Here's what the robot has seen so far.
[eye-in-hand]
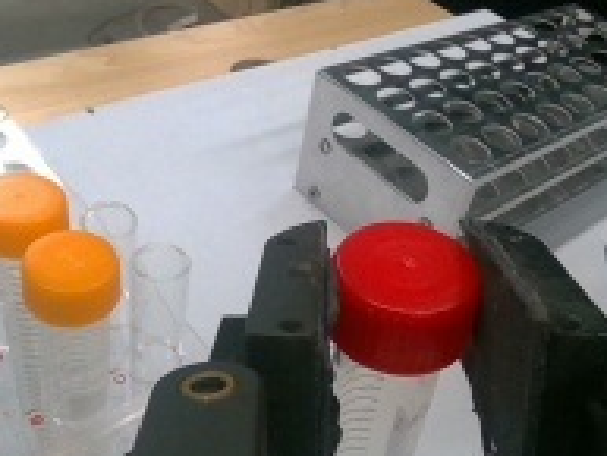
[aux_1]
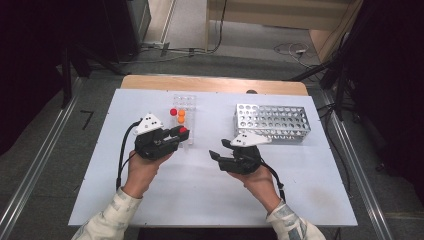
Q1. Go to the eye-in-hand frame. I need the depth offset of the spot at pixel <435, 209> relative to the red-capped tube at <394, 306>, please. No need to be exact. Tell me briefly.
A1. 9 in.

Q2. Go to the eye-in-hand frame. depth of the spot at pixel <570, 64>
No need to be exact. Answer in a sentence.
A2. I'd estimate 16 in.

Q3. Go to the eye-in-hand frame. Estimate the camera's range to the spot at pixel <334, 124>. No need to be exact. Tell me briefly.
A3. Roughly 14 in from the viewpoint.

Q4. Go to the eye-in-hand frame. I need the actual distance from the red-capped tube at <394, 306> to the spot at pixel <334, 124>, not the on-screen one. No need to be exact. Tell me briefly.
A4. Estimated: 11 in.

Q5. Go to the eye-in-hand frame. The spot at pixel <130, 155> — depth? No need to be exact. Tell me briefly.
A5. 15 in from the camera.

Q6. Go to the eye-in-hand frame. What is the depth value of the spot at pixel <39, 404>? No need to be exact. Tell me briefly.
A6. Approximately 7 in.

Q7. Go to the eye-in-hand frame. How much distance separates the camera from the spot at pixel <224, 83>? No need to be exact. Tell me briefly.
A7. 18 in from the camera.

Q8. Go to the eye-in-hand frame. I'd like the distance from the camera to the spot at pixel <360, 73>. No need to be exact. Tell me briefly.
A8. Estimated at 14 in.

